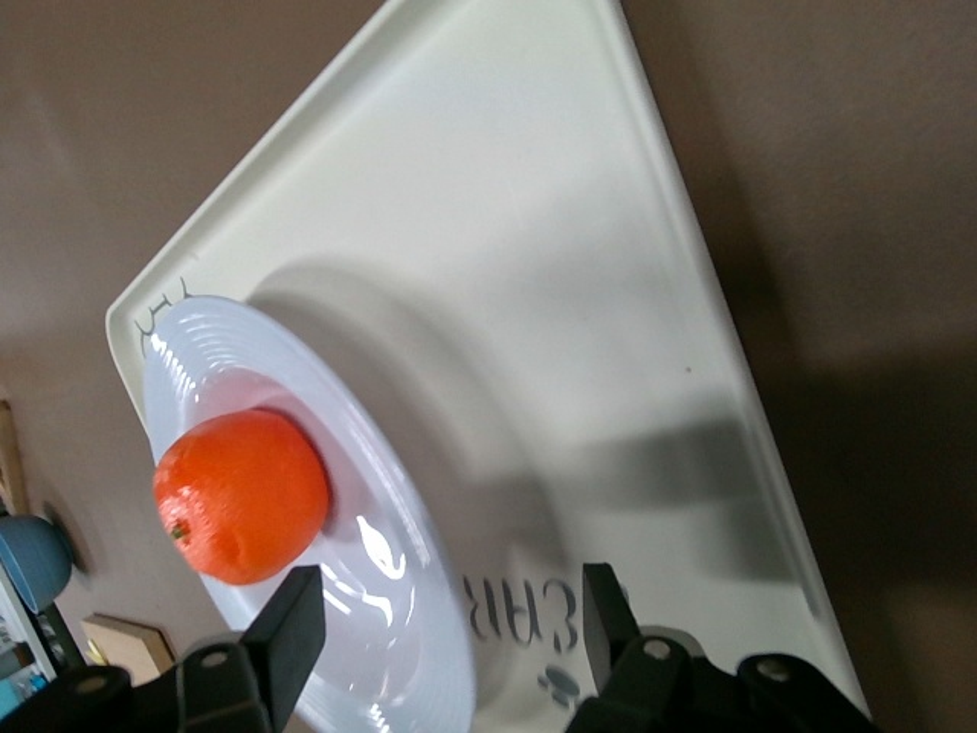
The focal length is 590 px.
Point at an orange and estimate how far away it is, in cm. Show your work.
Pixel: (241, 484)
Opposite edges: (173, 538), (315, 451)
Apparent size = √((315 - 173)² + (538 - 451)²) = 167 px
Real size ≈ 6.8 cm
Depth = focal length × real size / apparent size = 590 × 6.8 / 167 = 24.0 cm
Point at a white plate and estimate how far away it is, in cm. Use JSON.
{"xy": [394, 668], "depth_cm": 28.0}
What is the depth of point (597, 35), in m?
0.135
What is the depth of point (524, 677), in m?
0.233
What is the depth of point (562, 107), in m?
0.146
